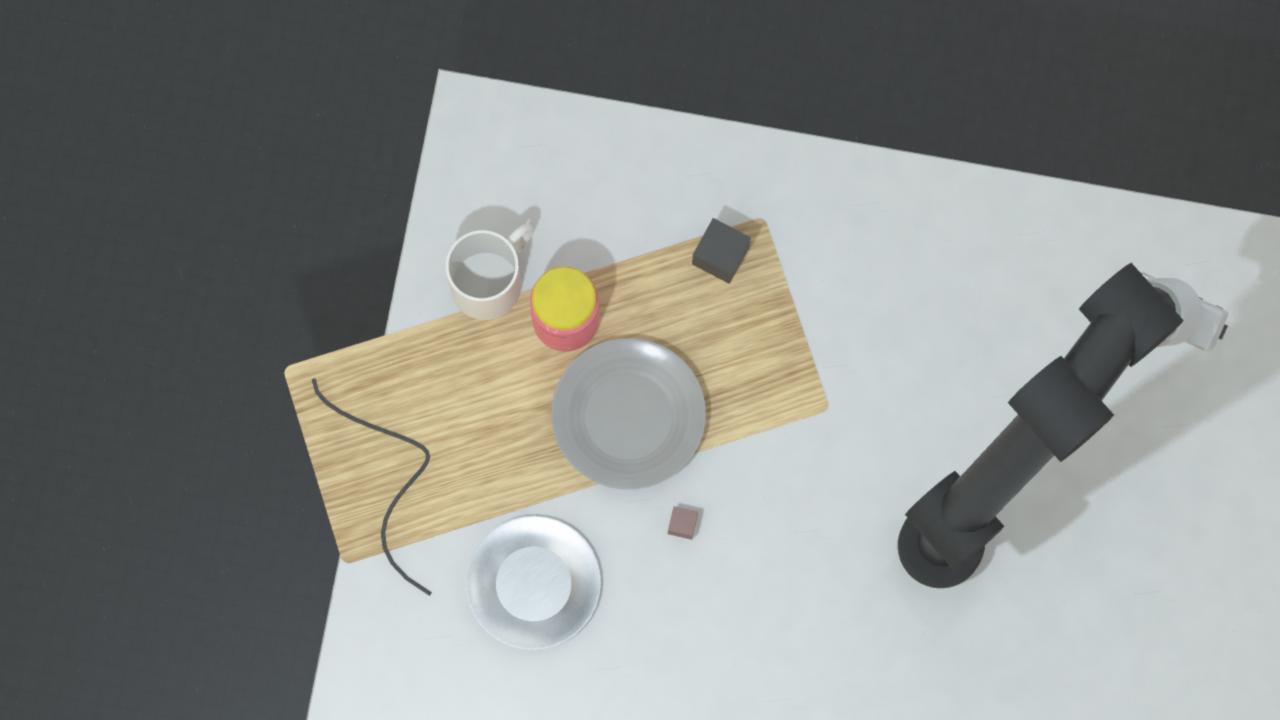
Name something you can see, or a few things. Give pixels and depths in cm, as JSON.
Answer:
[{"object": "jar", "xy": [564, 308], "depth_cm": 368.5}, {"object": "block", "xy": [682, 522], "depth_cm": 372.4}]

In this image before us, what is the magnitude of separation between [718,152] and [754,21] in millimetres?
717

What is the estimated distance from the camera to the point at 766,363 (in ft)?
12.432

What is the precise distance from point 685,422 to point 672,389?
0.136 ft

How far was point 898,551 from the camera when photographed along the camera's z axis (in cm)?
373.5

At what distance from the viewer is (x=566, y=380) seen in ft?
12.349

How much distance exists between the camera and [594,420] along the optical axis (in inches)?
148.48

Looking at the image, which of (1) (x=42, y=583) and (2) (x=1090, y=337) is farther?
(1) (x=42, y=583)

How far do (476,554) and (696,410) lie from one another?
0.966 feet

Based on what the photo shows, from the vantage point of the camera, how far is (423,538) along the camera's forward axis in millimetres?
3747

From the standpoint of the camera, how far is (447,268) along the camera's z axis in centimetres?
371.4

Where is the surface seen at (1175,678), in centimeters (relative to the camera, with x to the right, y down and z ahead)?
(59.5, 35.4, 371.6)

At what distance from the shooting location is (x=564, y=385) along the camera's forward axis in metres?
3.763

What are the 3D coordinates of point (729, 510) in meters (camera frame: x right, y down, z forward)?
(0.100, 0.169, 3.756)

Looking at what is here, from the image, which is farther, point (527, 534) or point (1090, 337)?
point (527, 534)

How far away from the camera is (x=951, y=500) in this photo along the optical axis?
11.530ft

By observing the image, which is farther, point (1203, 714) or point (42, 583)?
point (42, 583)

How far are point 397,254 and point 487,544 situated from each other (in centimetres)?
81.4
